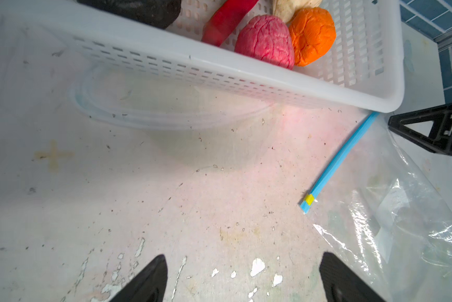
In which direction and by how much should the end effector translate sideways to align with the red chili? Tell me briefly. 9 mm left to line up with the red chili.
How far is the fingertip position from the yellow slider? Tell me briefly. 187 mm away.
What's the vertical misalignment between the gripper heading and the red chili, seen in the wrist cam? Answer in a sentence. You need 139 mm up.
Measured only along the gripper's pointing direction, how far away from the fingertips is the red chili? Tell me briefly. Approximately 192 mm.
